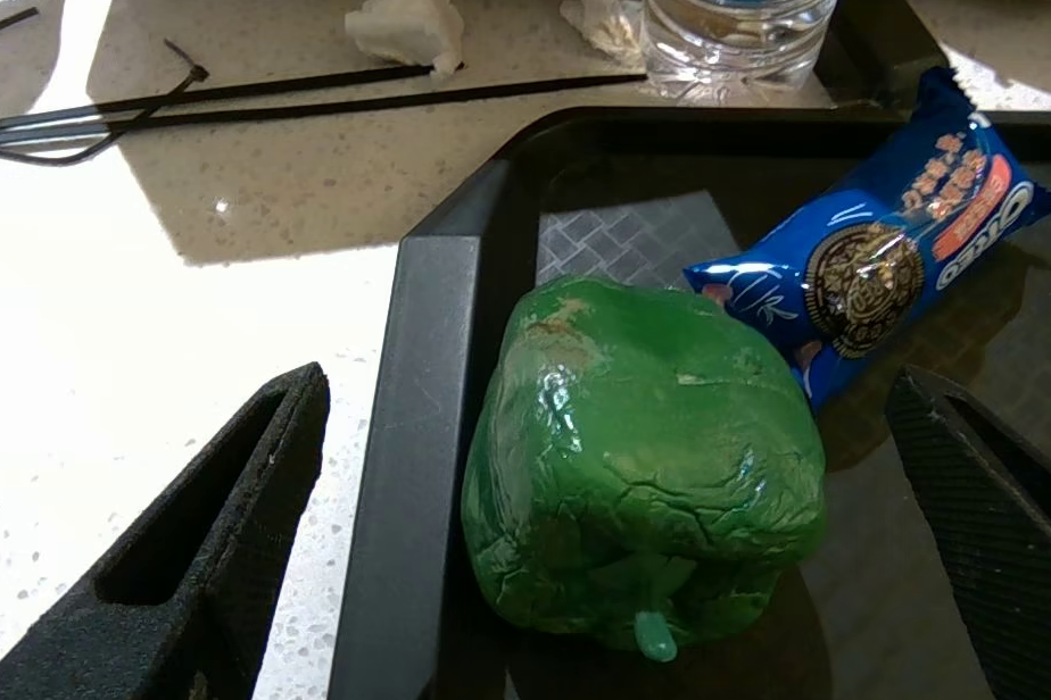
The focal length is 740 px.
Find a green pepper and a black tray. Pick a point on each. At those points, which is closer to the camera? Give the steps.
Green pepper: pixel (640, 472), depth ≈ 14.2 cm
Black tray: pixel (413, 451), depth ≈ 19.7 cm
Compare the depths: 14.2 < 19.7
Closer: green pepper
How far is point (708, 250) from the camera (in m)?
0.25
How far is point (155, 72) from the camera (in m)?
0.30
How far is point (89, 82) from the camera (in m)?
0.30
